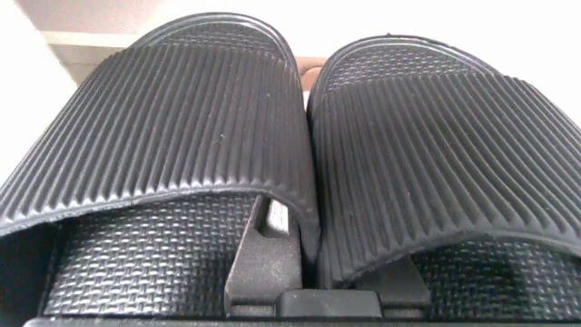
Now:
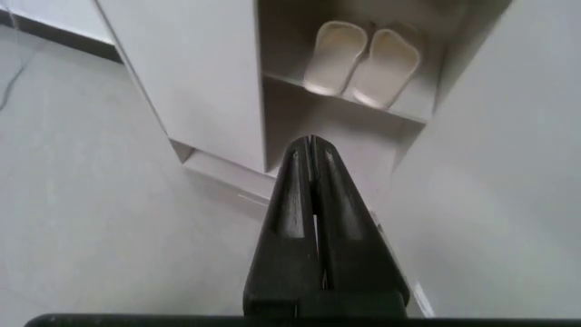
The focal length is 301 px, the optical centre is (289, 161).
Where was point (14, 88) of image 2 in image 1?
out of view
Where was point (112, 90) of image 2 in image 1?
out of view
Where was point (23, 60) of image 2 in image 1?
out of view
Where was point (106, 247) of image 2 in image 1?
out of view
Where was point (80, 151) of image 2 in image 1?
out of view
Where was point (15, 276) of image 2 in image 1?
out of view
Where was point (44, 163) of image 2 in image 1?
out of view
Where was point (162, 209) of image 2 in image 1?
out of view
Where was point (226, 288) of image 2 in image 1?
out of view
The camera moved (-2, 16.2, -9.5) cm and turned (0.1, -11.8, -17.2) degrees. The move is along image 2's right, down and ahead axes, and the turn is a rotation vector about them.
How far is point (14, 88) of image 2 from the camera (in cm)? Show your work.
Same point in image 1: out of view, so can't triangulate
Depth by eye ≈ 103.5 cm
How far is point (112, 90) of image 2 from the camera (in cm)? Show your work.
Same point in image 1: out of view, so can't triangulate
Depth by eye ≈ 103.0 cm
